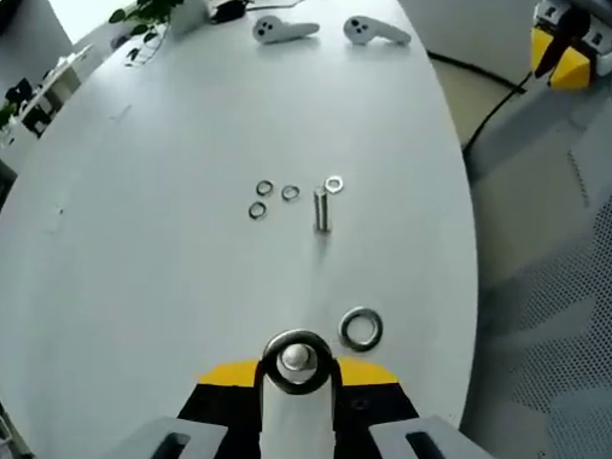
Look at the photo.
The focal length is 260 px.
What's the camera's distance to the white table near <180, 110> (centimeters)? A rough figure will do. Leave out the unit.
35
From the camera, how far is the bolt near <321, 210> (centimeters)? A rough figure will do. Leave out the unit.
20
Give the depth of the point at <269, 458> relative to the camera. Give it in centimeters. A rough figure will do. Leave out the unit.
15
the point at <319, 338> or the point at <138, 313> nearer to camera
point at <319, 338>
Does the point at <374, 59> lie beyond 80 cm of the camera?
No
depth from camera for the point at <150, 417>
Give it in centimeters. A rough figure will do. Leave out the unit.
16
